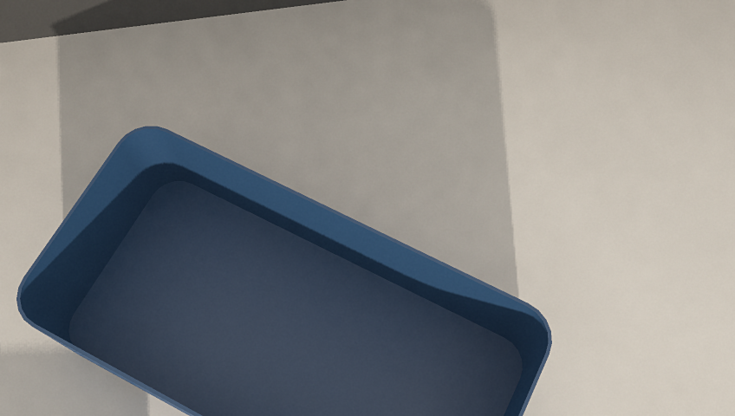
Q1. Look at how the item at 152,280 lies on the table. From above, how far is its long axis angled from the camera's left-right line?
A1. 27 deg.

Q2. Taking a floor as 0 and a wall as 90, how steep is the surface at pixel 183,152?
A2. 90 deg.

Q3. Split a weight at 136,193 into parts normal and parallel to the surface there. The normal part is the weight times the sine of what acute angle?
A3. 0 deg.

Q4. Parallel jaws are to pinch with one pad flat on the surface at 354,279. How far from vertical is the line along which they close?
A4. 0 deg.

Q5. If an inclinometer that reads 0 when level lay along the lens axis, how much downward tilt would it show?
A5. 68 deg.

